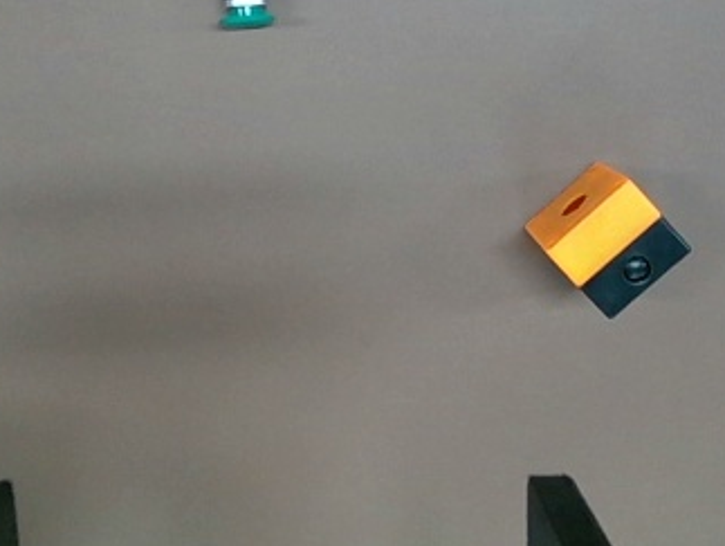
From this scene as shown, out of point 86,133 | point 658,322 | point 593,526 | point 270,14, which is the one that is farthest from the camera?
point 658,322

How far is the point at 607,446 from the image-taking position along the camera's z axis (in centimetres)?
69.4

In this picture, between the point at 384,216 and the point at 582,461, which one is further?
the point at 582,461

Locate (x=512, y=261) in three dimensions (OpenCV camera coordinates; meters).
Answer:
(0.111, -0.010, 0.650)

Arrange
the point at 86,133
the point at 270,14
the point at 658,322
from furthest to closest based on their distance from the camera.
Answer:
the point at 658,322 → the point at 86,133 → the point at 270,14

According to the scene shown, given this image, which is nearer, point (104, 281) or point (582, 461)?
point (104, 281)

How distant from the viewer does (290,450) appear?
69.1cm

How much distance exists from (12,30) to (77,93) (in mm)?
64

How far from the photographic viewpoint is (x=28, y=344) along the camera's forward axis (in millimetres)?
663

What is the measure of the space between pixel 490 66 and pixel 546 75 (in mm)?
41

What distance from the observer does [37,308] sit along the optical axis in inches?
25.78

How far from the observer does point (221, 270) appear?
2.130ft

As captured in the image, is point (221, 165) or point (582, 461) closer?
point (221, 165)

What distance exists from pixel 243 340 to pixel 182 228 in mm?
97

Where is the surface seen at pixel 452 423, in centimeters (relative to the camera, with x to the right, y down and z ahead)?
(6.8, 11.4, 68.7)

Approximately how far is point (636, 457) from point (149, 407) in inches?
14.89

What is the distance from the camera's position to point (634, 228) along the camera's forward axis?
1.855ft

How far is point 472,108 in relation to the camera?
618mm

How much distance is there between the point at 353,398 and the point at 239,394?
0.09 m

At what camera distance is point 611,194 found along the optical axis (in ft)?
1.86

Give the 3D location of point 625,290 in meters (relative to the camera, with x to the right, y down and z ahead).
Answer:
(0.171, 0.010, 0.578)

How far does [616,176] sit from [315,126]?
211mm

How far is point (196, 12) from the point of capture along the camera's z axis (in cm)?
59.5
